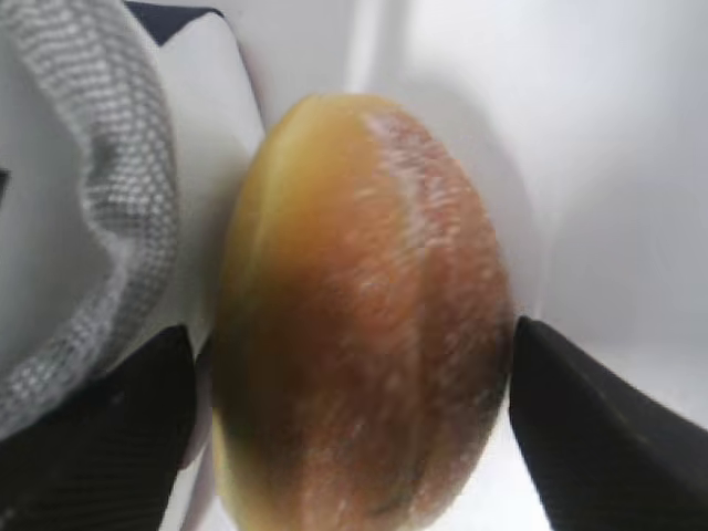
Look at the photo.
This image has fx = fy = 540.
Question: closer one? the bread at pixel (365, 332) / the surface at (666, 374)
Answer: Closer: the bread at pixel (365, 332)

Question: I'd like the distance from the camera to the surface at (268, 396).
Answer: The camera is 10.0 cm from the surface at (268, 396).

Question: How much deeper does the surface at (635, 258) sit in the image than the surface at (595, 431)?
Answer: Around 4.8 cm deeper.

Question: Compute the norm of the vector from the bread at pixel (365, 332) to the surface at (635, 258).
Answer: Best guess: 7.5 cm.

Question: Would you say the surface at (563, 47) sits under 20 cm away from the camera? (yes/no)
Answer: yes

